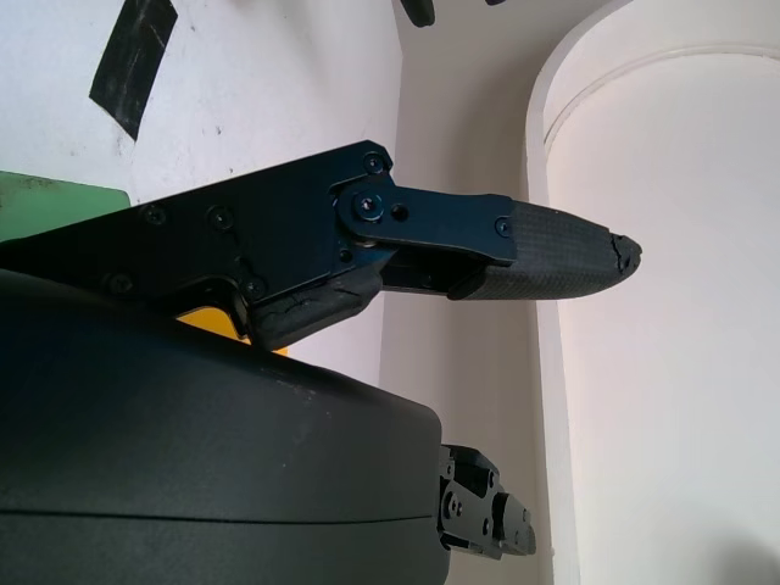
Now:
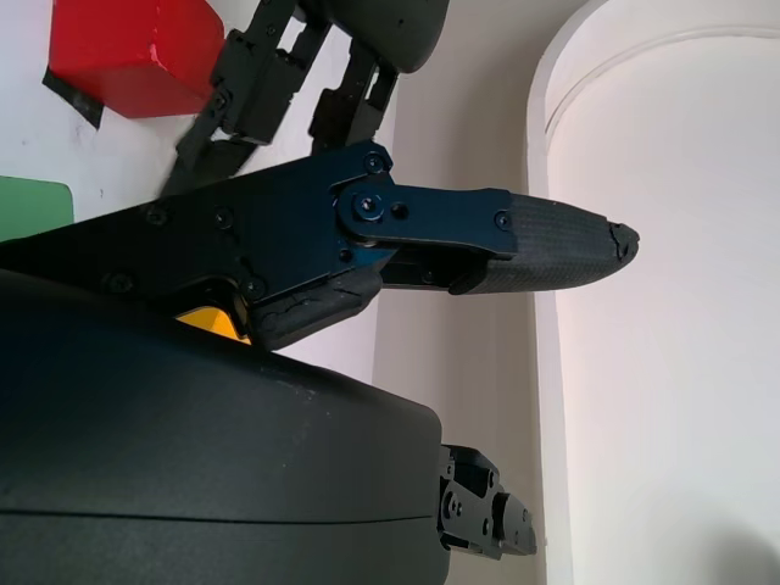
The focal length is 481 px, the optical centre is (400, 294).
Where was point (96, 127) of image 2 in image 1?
[134, 138]
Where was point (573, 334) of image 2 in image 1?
[575, 342]
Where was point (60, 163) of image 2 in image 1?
[103, 172]
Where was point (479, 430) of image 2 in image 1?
[483, 438]
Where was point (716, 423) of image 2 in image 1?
[717, 430]
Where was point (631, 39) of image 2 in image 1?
[627, 54]
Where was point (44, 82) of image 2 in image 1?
[90, 96]
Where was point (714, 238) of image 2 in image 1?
[712, 247]
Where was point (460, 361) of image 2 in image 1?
[463, 369]
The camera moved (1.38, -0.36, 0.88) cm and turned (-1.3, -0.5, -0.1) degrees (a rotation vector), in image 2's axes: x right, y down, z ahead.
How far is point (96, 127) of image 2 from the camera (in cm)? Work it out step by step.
In image 1: (134, 138)
Lens distortion: small
Without the rotation = (134, 138) rotated by (1.3, 0.5, 0.1) degrees = (138, 126)
Disparity in x = 138 - 96 = 42 px
Pixels from centre = 138 - 400 = -262 px
Depth = (focal length × move right - pixels from centre × move ahead) / disparity = (481 × 1.38 - (-262) × 0.88) / 42 = (663.78 - (-230.56)) / 42 = 894.34 / 42 = 21.3 cm
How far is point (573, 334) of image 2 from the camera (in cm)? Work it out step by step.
In image 1: (575, 342)
Lens distortion: small
Without the rotation = (575, 342) rotated by (1.3, 0.5, 0.1) degrees = (579, 331)
Disparity in x = 579 - 573 = 6 px, too small to triangulate
Depth by eye ≈ 88.3 cm
